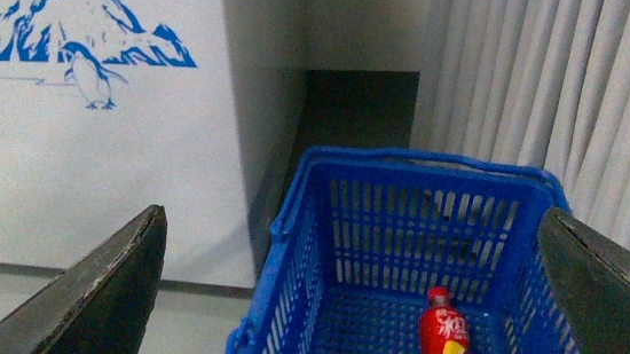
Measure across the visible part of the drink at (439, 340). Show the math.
Actual span ≈ 6.3 cm
Opposite edges: (420, 344), (469, 335)
Span in the image = √((469 − 420)² + (344 − 335)²) = 50 px
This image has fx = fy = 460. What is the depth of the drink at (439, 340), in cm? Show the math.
Distance = focal length × actual span ÷ span in the image = 460 × 6.3 ÷ 50 = 58.0 cm
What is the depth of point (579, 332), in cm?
8.7
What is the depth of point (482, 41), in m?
0.663
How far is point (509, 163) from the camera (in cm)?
65.1
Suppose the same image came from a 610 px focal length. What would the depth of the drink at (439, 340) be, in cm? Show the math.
Distance = focal length × actual span ÷ span in the image = 610 × 6.3 ÷ 50 = 76.9 cm
